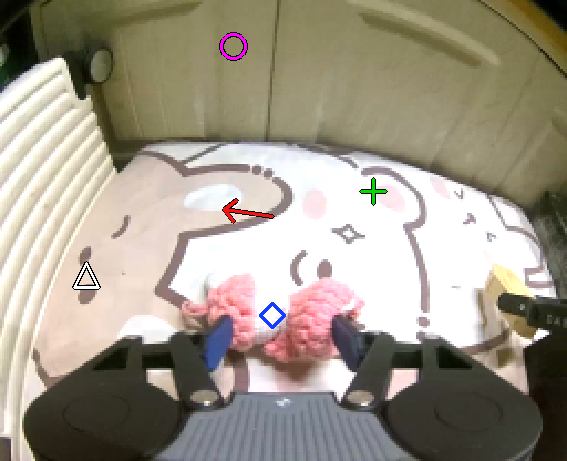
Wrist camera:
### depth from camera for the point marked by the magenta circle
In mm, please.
Looks like 233 millimetres.

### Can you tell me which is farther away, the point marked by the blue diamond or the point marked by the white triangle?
The point marked by the white triangle lies farther out.

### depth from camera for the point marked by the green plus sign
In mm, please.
Maybe 314 millimetres.

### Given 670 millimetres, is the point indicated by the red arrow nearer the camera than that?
Yep

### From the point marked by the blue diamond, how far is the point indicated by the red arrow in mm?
Somewhere around 154 millimetres.

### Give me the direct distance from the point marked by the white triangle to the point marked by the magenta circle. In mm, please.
approx 306 millimetres

